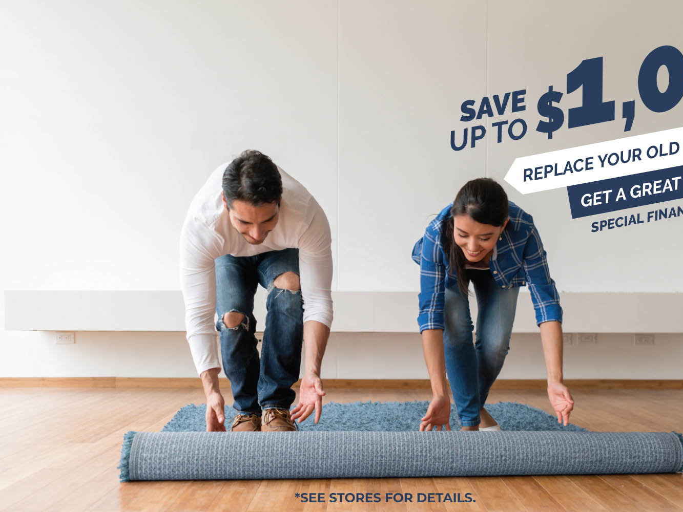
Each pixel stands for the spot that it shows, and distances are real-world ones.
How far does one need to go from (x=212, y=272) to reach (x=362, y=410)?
4.29ft

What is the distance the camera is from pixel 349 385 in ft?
12.7

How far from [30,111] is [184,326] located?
5.43 feet

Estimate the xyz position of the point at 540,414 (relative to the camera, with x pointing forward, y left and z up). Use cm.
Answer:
(277, -85, -68)

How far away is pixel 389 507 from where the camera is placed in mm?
1497

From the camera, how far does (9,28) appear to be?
4.03 meters

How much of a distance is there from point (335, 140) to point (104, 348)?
5.97 ft

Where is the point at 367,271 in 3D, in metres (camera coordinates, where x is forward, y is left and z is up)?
(3.86, -0.15, -0.09)

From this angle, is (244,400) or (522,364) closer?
(244,400)

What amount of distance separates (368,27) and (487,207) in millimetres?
2631

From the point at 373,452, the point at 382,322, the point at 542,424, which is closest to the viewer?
the point at 373,452

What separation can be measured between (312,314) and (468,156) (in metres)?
2.28

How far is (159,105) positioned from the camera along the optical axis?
398 cm

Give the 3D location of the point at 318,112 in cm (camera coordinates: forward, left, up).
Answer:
(392, 13, 84)

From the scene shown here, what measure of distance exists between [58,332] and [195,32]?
6.35ft

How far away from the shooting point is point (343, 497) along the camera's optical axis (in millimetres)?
1573

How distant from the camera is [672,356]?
3.85 m

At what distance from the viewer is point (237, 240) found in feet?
6.23

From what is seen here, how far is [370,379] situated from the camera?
3.86 metres

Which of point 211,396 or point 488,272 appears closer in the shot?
point 211,396

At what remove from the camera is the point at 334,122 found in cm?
392

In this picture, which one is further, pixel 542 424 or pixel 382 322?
pixel 382 322

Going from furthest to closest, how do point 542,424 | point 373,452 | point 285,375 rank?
point 542,424 → point 285,375 → point 373,452
